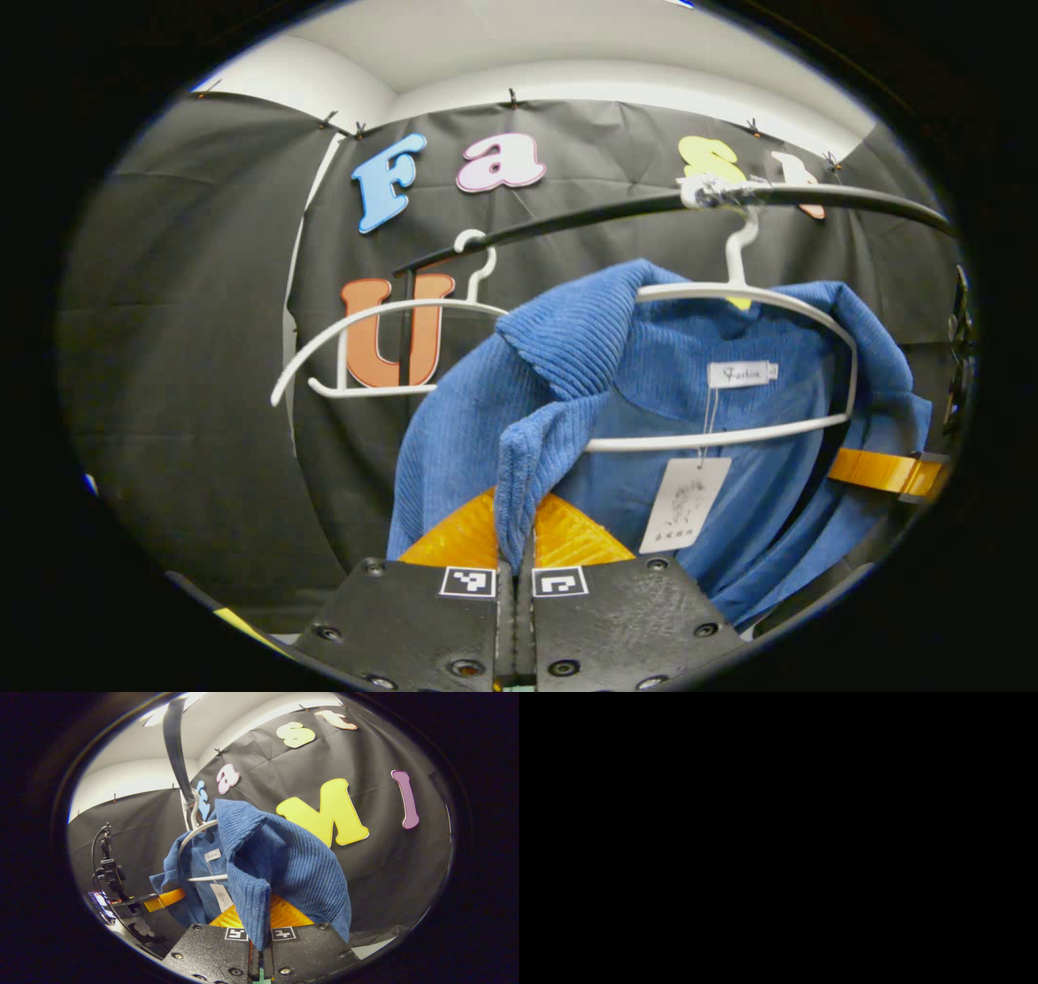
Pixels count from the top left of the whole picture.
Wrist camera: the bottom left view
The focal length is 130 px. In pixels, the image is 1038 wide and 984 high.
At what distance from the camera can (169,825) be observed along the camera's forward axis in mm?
935

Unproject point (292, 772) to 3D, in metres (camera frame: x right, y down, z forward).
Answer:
(0.156, -0.375, 0.535)

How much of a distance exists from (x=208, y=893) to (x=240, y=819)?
21.2 centimetres

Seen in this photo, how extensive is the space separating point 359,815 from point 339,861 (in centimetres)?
23.3

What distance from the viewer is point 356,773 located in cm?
36.7

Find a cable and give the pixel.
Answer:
[93, 848]

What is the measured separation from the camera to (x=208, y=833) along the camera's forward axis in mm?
213

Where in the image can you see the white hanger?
(194, 834)

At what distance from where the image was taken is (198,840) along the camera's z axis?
23.1cm

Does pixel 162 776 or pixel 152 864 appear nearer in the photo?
pixel 152 864

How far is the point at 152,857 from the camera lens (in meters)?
0.866

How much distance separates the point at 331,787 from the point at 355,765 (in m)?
0.194

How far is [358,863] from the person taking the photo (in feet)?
1.395

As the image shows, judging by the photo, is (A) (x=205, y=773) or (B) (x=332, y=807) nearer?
(B) (x=332, y=807)

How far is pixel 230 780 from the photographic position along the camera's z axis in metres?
0.733

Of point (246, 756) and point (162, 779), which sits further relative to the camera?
point (162, 779)

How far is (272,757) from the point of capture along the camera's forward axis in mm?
577

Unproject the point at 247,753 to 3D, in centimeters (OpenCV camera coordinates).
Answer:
(-7.9, -63.9, 65.2)

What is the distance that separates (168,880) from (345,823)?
60.3 cm
